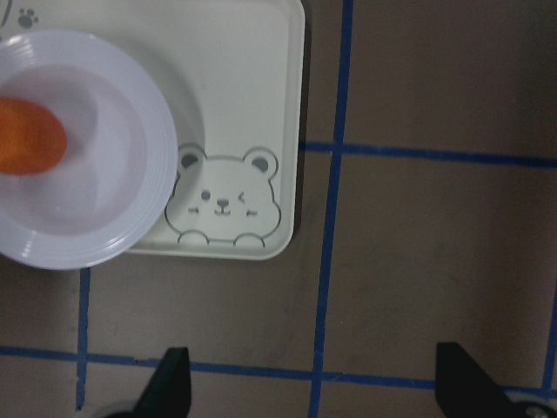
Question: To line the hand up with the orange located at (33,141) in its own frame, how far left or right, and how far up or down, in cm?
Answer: left 22.4 / up 9.9

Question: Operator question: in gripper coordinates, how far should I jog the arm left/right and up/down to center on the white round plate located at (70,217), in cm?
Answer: left 22.5 / up 2.7

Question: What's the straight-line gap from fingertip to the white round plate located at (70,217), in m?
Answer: 0.338

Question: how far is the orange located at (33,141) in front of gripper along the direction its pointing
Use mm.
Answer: 194

